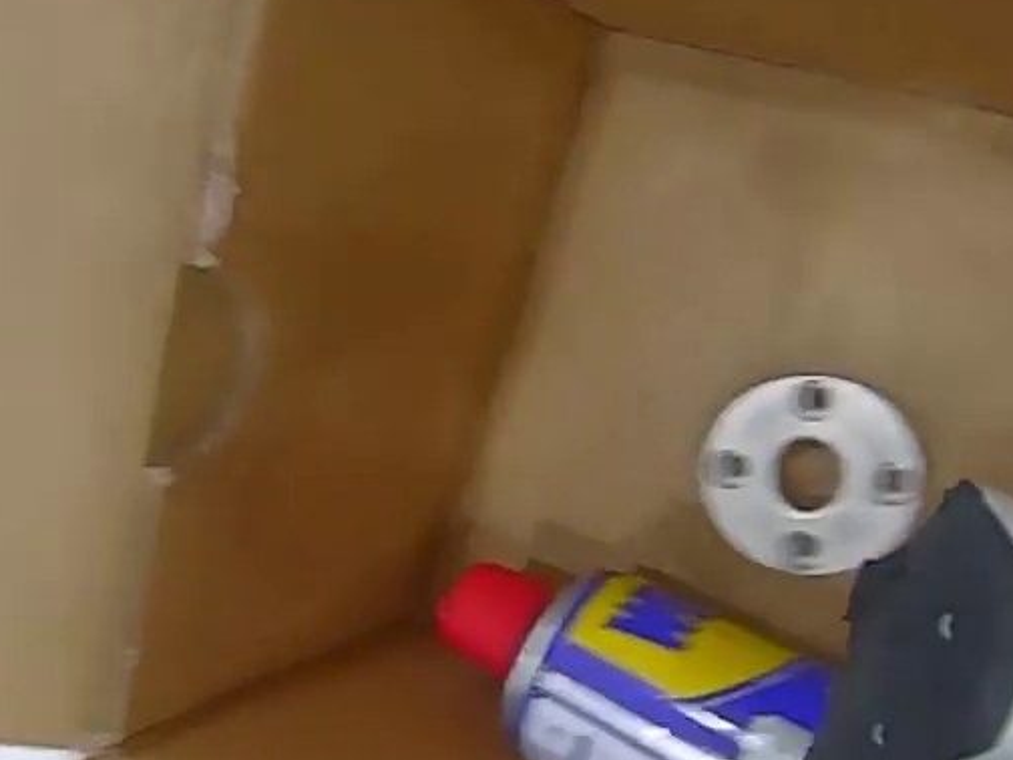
The physical width of the round metal flange @ [877, 499] comes out to 6.1 cm.
The vector from the spray can @ [646, 698] to the round metal flange @ [877, 499] has a length of 8.3 cm.
